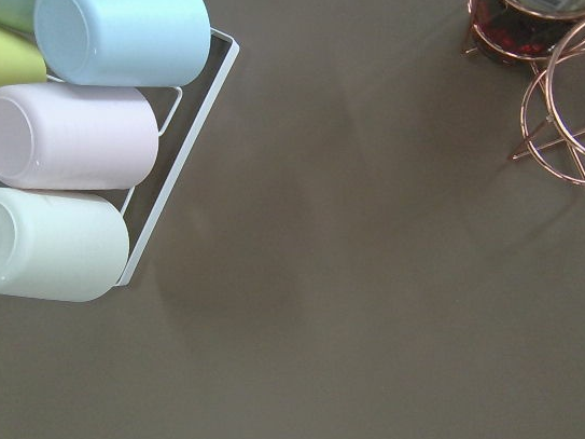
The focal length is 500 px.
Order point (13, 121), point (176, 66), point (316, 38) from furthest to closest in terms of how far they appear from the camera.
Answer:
point (316, 38) → point (176, 66) → point (13, 121)

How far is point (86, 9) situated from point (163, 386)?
292 millimetres

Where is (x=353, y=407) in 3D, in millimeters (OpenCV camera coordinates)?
(47, 144, 383)

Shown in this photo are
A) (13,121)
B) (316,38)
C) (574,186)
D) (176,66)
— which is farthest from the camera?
(316,38)

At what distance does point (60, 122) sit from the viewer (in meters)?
0.28

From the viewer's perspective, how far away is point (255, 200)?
0.41 m

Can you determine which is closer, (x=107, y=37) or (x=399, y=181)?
(x=107, y=37)

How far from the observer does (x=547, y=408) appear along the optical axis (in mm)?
354

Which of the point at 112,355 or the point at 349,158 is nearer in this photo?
the point at 349,158

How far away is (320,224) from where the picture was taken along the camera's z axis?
399mm

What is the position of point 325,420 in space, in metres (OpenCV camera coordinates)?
(0.026, 0.155, 0.387)

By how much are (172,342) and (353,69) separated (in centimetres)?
26.8

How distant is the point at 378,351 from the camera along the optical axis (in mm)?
382

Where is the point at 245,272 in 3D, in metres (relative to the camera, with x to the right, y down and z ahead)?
(-0.039, 0.043, 0.410)

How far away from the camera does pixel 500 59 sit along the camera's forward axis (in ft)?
1.20

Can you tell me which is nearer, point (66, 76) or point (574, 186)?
point (66, 76)

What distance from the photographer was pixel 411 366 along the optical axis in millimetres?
376

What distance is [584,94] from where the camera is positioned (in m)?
0.36

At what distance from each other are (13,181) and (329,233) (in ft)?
0.72

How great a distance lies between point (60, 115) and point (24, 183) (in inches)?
1.72

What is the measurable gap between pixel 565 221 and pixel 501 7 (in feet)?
0.52

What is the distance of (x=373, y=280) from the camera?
38.7 cm

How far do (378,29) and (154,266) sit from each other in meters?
0.27
